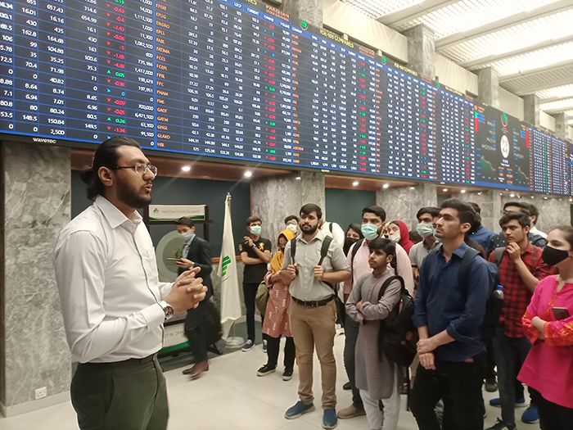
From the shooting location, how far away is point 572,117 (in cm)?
1567

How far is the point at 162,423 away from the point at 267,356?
10.2ft

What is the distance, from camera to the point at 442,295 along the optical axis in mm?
2258

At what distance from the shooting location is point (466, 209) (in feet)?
7.54

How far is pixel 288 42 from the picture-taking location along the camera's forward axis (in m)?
5.07

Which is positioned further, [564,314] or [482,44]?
[482,44]

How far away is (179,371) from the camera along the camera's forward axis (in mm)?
4098

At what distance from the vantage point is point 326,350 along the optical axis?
3049mm

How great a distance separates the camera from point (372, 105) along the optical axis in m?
6.36

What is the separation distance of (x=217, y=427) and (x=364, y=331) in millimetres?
1449

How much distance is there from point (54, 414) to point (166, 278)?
1.86 m

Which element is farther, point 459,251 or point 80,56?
point 80,56

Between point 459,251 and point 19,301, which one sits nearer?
point 459,251

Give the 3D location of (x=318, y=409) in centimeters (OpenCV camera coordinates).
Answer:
(28, 173, 320)

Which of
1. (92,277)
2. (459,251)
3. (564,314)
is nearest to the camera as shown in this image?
(92,277)

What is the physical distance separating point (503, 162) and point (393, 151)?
495 cm

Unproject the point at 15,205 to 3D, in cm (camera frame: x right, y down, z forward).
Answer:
(-231, -8, 308)

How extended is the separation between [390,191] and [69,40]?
6643mm

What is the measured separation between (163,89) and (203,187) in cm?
214

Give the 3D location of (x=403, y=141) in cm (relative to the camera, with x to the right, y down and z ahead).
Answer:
(228, -143, 698)

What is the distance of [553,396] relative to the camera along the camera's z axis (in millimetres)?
1926

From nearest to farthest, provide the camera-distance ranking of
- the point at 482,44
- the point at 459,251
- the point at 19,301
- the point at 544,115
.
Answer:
the point at 459,251 → the point at 19,301 → the point at 482,44 → the point at 544,115

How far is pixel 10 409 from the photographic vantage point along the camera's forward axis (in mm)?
2986
